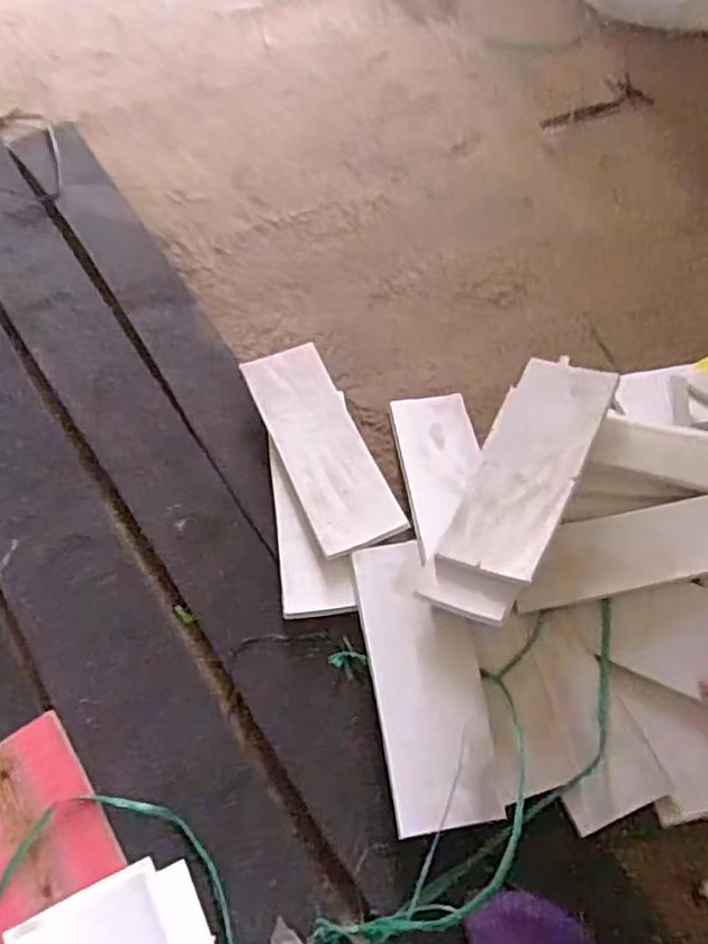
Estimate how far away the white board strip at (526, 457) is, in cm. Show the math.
Edge pixels: (571, 365), (478, 573)
Physical size ≈ 25.0 cm
Size in pixels = √((571 - 478)² + (573 - 365)²) = 228 px
Focal length ≈ 730 px
Depth = focal length × physical size / size in pixels = 730 × 25.0 / 228 = 80.0 cm
